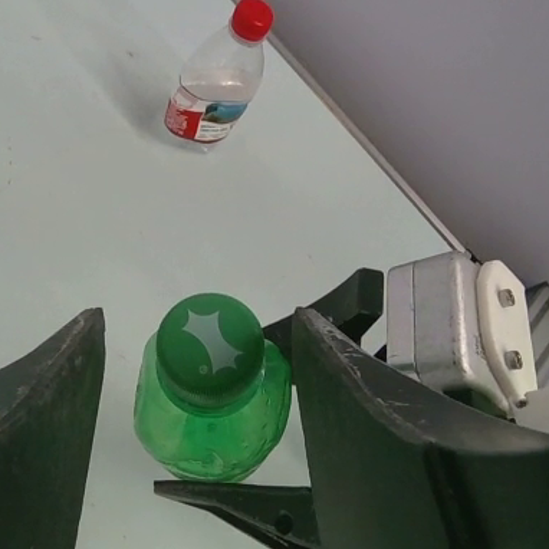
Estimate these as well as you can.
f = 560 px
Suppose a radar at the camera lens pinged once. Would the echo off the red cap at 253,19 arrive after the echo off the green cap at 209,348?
yes
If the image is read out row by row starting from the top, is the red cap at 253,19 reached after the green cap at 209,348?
no
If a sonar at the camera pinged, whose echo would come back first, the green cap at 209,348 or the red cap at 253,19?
the green cap
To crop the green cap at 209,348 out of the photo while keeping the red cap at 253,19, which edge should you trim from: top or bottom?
bottom
